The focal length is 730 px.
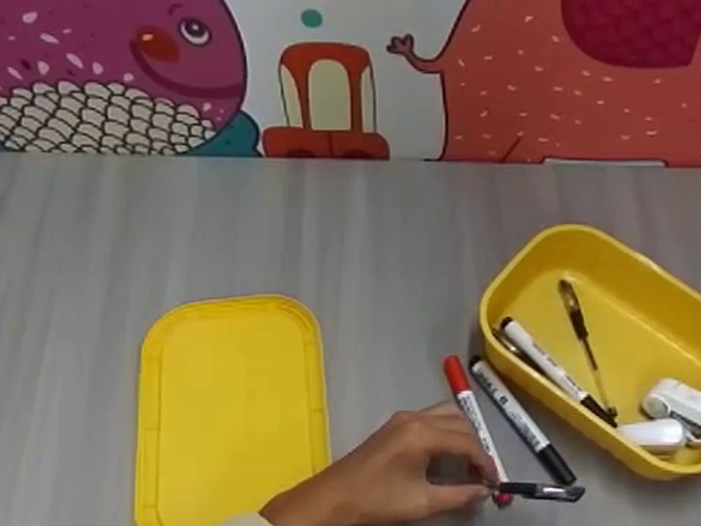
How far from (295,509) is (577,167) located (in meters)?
0.50

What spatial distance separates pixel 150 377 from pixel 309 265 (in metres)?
0.19

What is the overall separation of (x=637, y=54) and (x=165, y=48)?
1.458 ft

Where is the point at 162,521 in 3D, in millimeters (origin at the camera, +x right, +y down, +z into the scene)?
(-159, 218, 619)

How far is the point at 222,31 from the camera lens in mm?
714

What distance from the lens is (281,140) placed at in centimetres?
82.3

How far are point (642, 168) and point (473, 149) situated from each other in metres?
0.19

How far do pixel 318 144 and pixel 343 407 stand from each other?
303mm

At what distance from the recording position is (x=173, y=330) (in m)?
0.72

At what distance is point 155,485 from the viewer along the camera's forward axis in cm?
63.7

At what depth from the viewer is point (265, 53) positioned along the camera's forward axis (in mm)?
727

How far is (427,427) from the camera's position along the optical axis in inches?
21.00

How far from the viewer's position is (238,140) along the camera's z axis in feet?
2.71

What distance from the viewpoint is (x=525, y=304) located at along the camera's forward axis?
2.343 ft

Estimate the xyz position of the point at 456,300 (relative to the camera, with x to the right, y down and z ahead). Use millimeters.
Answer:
(106, 38, 728)

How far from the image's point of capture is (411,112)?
77.3 centimetres

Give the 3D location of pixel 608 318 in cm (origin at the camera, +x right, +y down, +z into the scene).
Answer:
(25.0, 5.3, 69.2)
